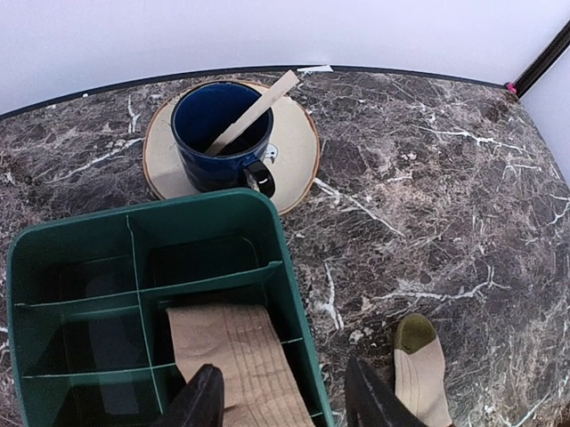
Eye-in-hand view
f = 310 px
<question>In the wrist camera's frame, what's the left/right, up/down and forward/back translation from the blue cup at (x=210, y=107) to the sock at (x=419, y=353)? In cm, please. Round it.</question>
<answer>right 21 / down 25 / back 1</answer>
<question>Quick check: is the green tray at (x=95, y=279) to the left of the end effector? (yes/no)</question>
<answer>Yes</answer>
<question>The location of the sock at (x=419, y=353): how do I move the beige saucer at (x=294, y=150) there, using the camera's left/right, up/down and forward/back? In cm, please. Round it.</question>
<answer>right 13 / down 22 / back 7</answer>
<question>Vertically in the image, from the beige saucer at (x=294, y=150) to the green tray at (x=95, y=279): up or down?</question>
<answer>down</answer>
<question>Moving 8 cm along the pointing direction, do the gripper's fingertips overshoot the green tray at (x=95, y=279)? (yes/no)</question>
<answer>No</answer>
